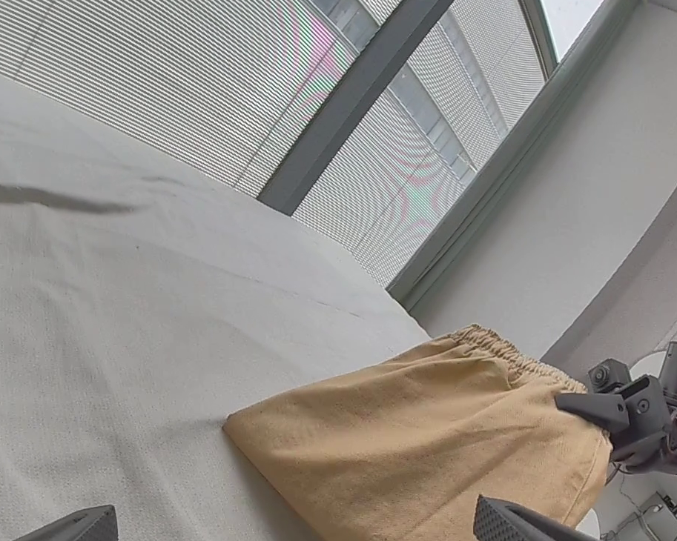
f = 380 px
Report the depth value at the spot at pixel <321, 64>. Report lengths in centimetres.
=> 136.3 centimetres.
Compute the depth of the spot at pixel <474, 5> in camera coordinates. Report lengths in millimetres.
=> 1561 millimetres.
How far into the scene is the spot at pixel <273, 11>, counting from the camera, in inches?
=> 44.5 inches.
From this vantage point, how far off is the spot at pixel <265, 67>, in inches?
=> 48.4 inches.
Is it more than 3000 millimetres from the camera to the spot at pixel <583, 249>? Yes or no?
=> No.
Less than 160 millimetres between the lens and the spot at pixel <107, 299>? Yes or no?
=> No.
